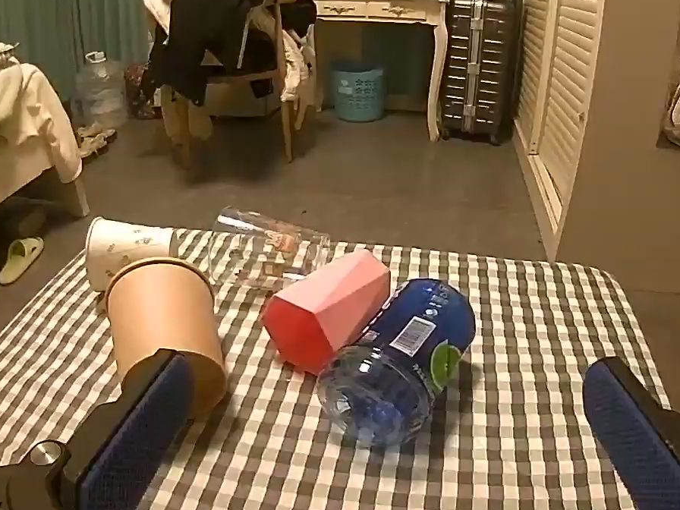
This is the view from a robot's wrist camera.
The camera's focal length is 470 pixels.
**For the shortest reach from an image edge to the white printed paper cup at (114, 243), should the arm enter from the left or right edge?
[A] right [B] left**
[B]

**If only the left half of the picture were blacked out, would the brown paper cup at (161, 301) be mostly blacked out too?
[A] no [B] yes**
[B]

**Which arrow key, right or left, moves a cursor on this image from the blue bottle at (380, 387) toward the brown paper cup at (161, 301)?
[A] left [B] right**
[A]

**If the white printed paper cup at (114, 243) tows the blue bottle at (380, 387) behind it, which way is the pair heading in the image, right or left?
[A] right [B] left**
[B]

